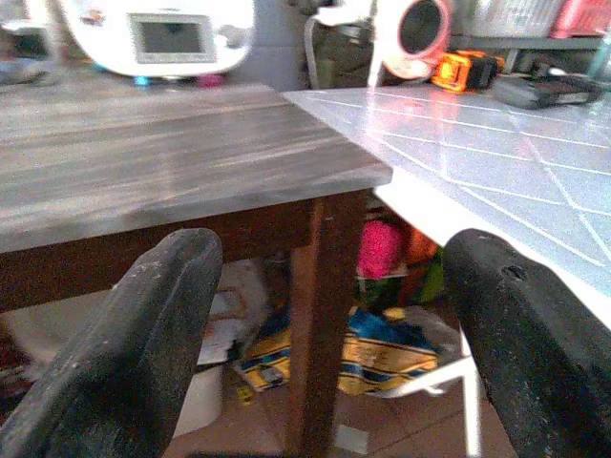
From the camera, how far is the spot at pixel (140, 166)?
35.4 centimetres
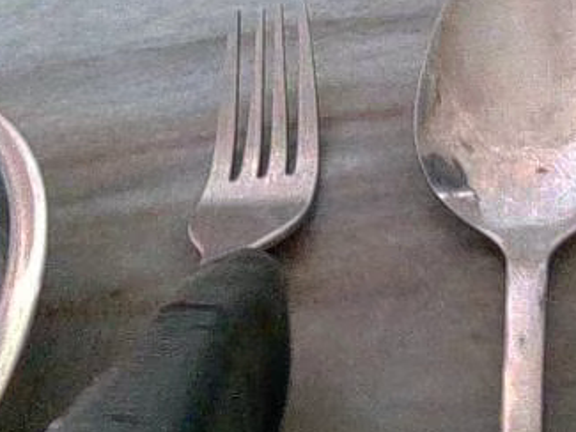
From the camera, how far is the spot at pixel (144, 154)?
15.2 centimetres
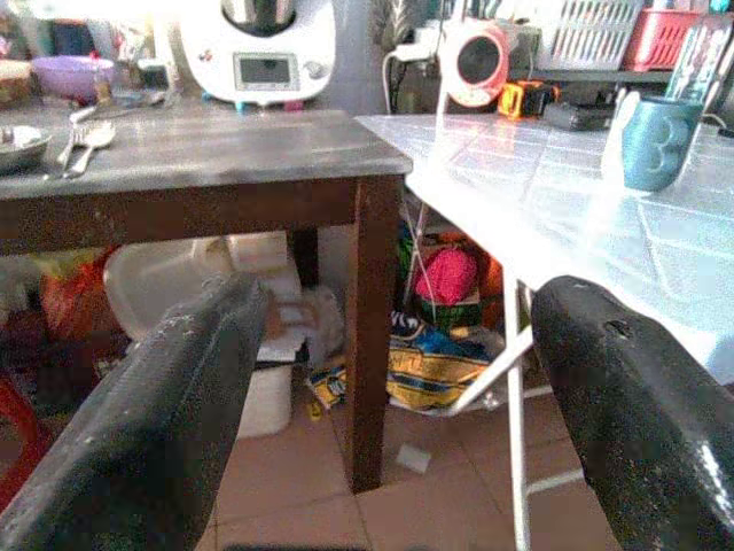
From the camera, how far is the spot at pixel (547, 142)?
74.3 centimetres
